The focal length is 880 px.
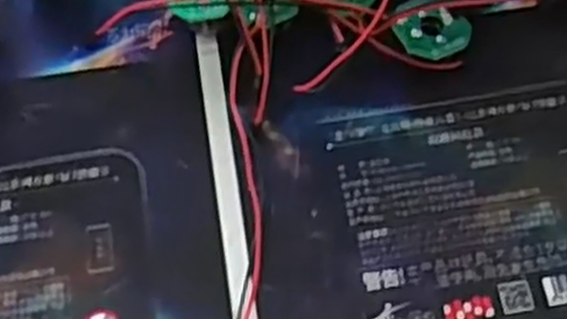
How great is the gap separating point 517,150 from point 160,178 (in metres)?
0.10

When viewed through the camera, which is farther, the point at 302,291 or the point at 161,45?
the point at 161,45

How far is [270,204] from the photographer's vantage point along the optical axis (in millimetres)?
234

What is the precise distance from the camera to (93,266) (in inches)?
9.00

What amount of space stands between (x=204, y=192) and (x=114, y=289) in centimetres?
3.4

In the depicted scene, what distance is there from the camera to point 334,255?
228mm

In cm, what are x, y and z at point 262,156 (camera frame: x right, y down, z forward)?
(-0.6, -0.1, 23.9)

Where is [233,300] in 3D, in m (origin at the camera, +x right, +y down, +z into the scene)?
(-0.012, 0.035, 0.223)

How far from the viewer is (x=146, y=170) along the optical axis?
0.786 ft

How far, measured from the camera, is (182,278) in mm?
226

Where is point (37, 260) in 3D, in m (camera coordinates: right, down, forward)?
(-0.062, 0.026, 0.229)

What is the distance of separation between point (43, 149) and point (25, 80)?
24 millimetres

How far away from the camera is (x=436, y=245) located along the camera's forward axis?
22.8 centimetres

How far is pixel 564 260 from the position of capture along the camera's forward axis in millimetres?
225

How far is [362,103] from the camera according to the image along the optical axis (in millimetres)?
247

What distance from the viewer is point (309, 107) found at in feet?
0.81

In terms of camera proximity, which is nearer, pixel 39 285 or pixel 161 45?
pixel 39 285

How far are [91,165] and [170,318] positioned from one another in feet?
0.16

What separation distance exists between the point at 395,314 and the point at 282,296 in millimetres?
29

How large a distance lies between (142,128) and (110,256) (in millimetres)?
37
